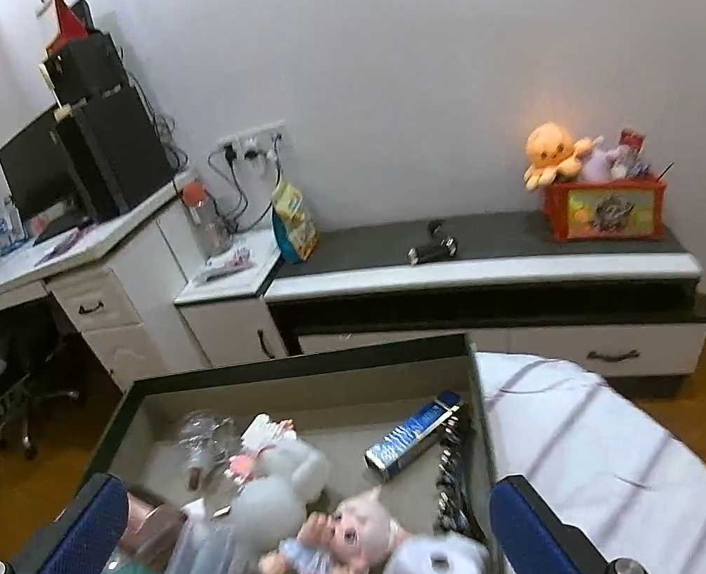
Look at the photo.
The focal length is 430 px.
Compare the spot at pixel (39,326) with the spot at pixel (79,295): which one is closer to the camera? The spot at pixel (79,295)
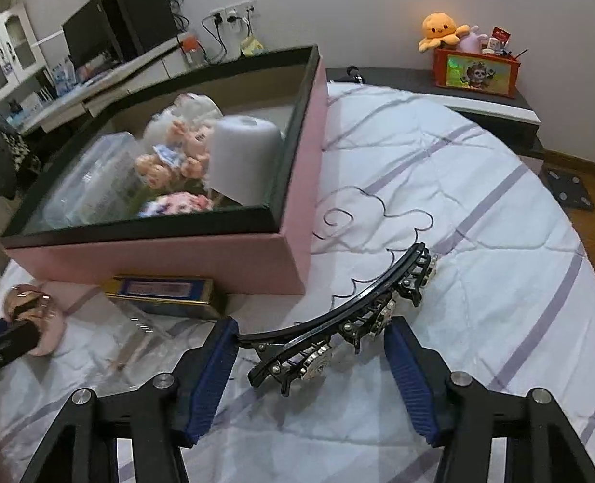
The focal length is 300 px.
Compare the spot at pixel (290,124) with the spot at pixel (392,350): which one is closer to the camera? The spot at pixel (392,350)
